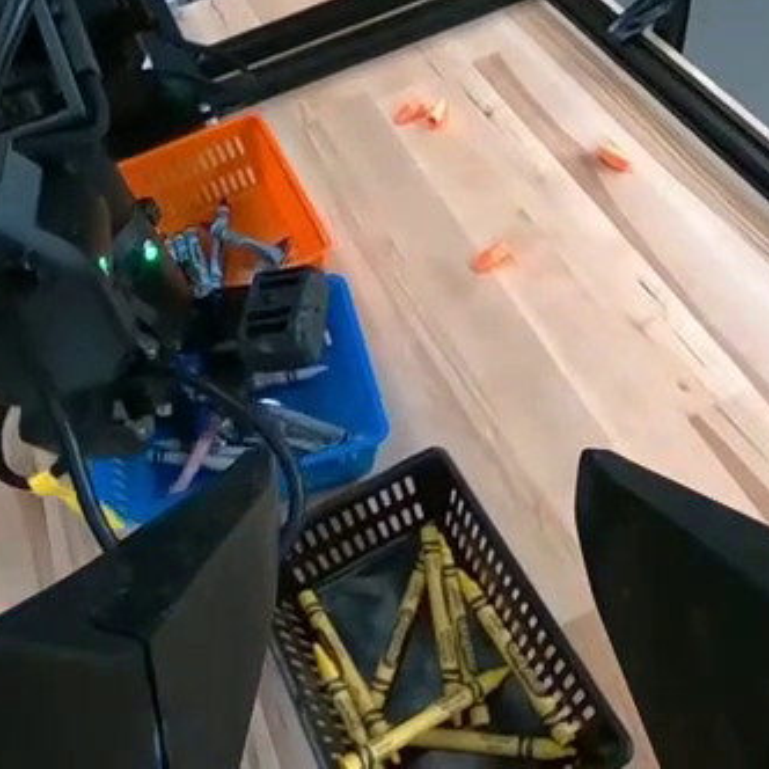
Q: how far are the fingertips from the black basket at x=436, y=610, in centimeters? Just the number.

27.6

